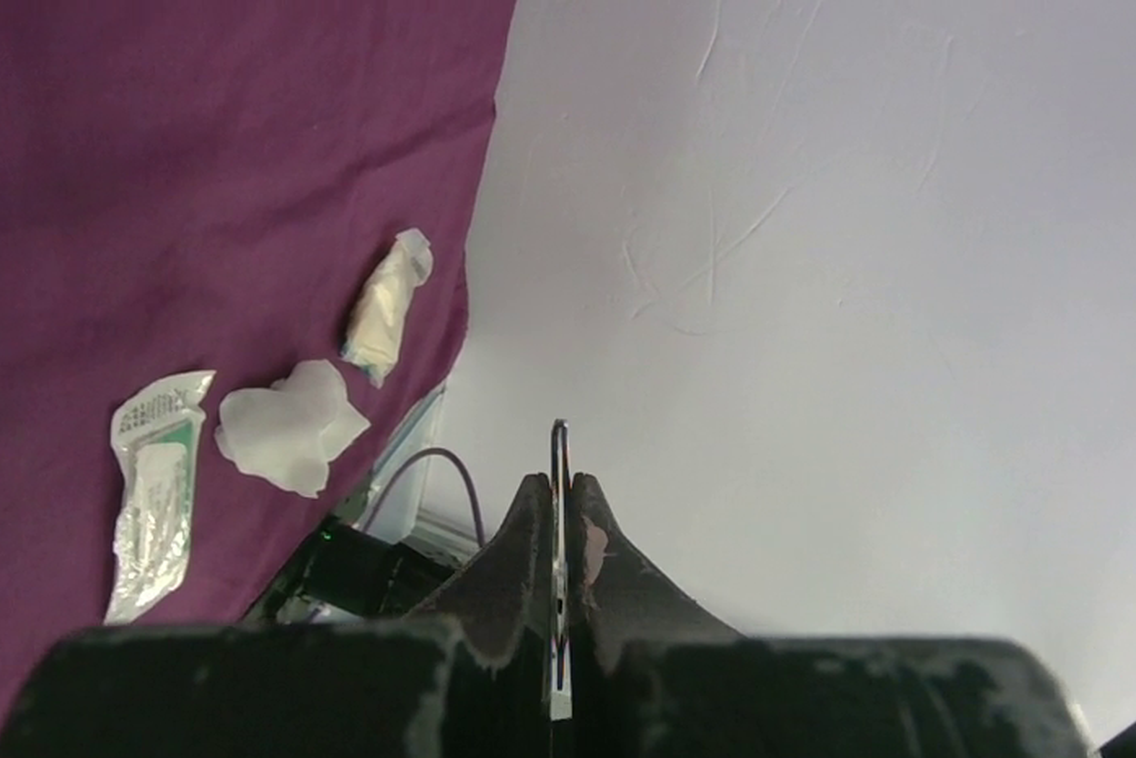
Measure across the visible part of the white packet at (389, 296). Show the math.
True size: about 10.8 cm
Endpoints: (363, 369), (415, 228)
Size in pixels = sqrt((415 - 363)^2 + (369 - 228)^2) = 150 px
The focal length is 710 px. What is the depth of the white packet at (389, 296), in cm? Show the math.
Distance from the camera = focal length * true size / size in pixels = 710 * 10.8 / 150 = 51.1 cm
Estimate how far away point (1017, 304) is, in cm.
62.9
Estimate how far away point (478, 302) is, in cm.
77.0
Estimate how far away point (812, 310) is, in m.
0.681
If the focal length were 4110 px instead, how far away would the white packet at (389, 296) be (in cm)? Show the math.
Distance from the camera = focal length * true size / size in pixels = 4110 * 10.8 / 150 = 295.9 cm
